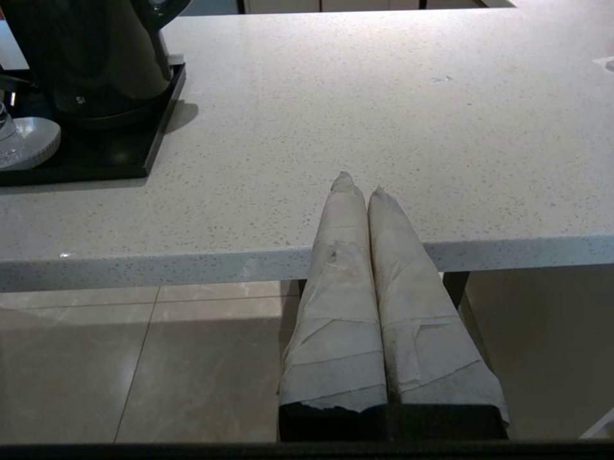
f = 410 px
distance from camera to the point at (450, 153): 41 cm
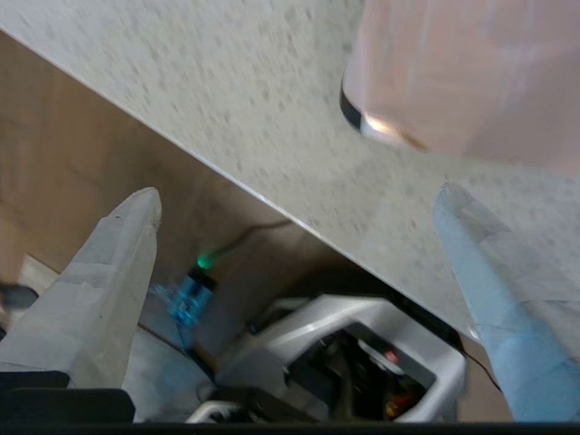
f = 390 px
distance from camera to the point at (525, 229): 18 cm
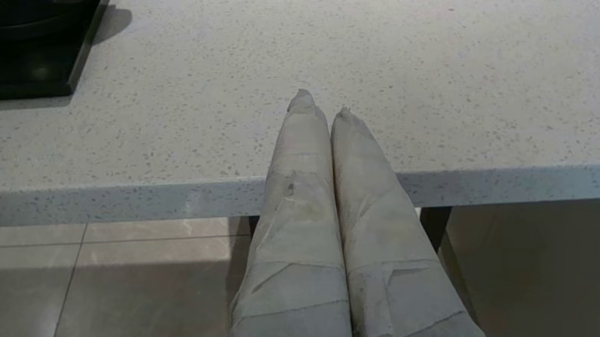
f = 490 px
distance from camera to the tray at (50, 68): 41 cm
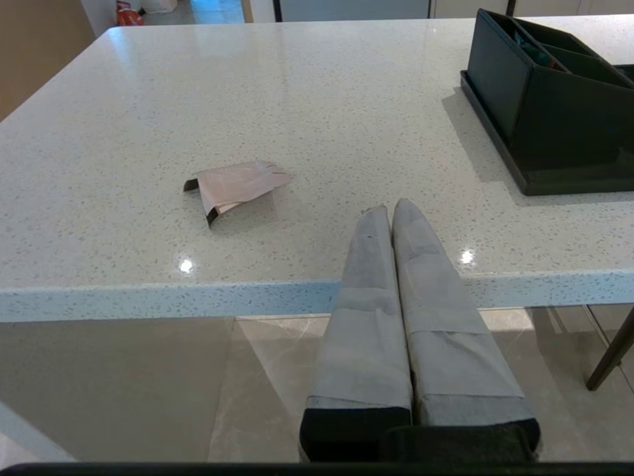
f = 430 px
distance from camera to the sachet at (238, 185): 37 cm
